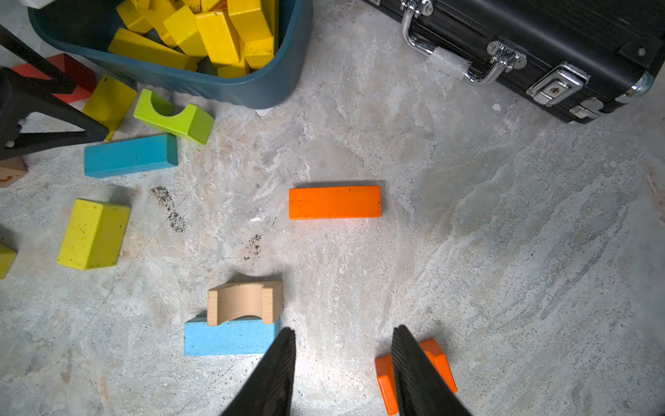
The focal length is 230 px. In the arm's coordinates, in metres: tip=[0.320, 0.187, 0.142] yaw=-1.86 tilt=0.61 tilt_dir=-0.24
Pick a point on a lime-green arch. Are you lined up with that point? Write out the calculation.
Lime-green arch: pixel (174, 118)
Where the gripper would land, going straight down: (341, 282)
Gap right in the picture ≈ -0.164 m
Gap up in the picture ≈ 0.147 m
Picture right, in the arm's axes = (cos(yaw), sin(yaw)) = (cos(-1.86), sin(-1.86)) = (-0.285, -0.958)
Picture up, in the arm's axes = (-sin(yaw), cos(yaw)) = (0.958, -0.285)
Move = gap right × picture right + gap up × picture up = -0.164 × (-0.285, -0.958) + 0.147 × (0.958, -0.285) = (0.188, 0.115) m
New position = tip + move = (0.320, 0.187) + (0.188, 0.115) = (0.508, 0.302) m
Length of the move = √(0.188² + 0.115²) = 0.220 m
Lined up (within 0.02 m)? 0.220 ≥ 0.02, so no
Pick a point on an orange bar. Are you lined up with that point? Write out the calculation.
Orange bar: pixel (335, 202)
Where the gripper would land, going straight down: (341, 282)
Gap right in the picture ≈ -0.006 m
Gap up in the picture ≈ 0.072 m
Picture right, in the arm's axes = (cos(yaw), sin(yaw)) = (cos(-1.86), sin(-1.86)) = (-0.285, -0.958)
Picture up, in the arm's axes = (-sin(yaw), cos(yaw)) = (0.958, -0.285)
Move = gap right × picture right + gap up × picture up = -0.006 × (-0.285, -0.958) + 0.072 × (0.958, -0.285) = (0.071, -0.015) m
New position = tip + move = (0.320, 0.187) + (0.071, -0.015) = (0.391, 0.172) m
Length of the move = √(0.071² + (-0.015)²) = 0.073 m
Lined up (within 0.02 m)? 0.073 ≥ 0.02, so no
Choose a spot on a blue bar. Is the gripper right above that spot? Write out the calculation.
Blue bar: pixel (230, 338)
Where the gripper would land, going straight down: (341, 282)
Gap right in the picture ≈ -0.103 m
Gap up in the picture ≈ -0.047 m
Picture right, in the arm's axes = (cos(yaw), sin(yaw)) = (cos(-1.86), sin(-1.86)) = (-0.285, -0.958)
Picture up, in the arm's axes = (-sin(yaw), cos(yaw)) = (0.958, -0.285)
Move = gap right × picture right + gap up × picture up = -0.103 × (-0.285, -0.958) + (-0.047) × (0.958, -0.285) = (-0.016, 0.112) m
New position = tip + move = (0.320, 0.187) + (-0.016, 0.112) = (0.304, 0.299) m
Length of the move = √((-0.016)² + 0.112²) = 0.113 m
Lined up (within 0.02 m)? 0.113 ≥ 0.02, so no
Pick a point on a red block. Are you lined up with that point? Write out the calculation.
Red block: pixel (72, 72)
Where the gripper would land, going straight down: (341, 282)
Gap right in the picture ≈ -0.285 m
Gap up in the picture ≈ 0.200 m
Picture right, in the arm's axes = (cos(yaw), sin(yaw)) = (cos(-1.86), sin(-1.86)) = (-0.285, -0.958)
Picture up, in the arm's axes = (-sin(yaw), cos(yaw)) = (0.958, -0.285)
Move = gap right × picture right + gap up × picture up = -0.285 × (-0.285, -0.958) + 0.200 × (0.958, -0.285) = (0.273, 0.216) m
New position = tip + move = (0.320, 0.187) + (0.273, 0.216) = (0.593, 0.403) m
Length of the move = √(0.273² + 0.216²) = 0.348 m
Lined up (within 0.02 m)? 0.348 ≥ 0.02, so no
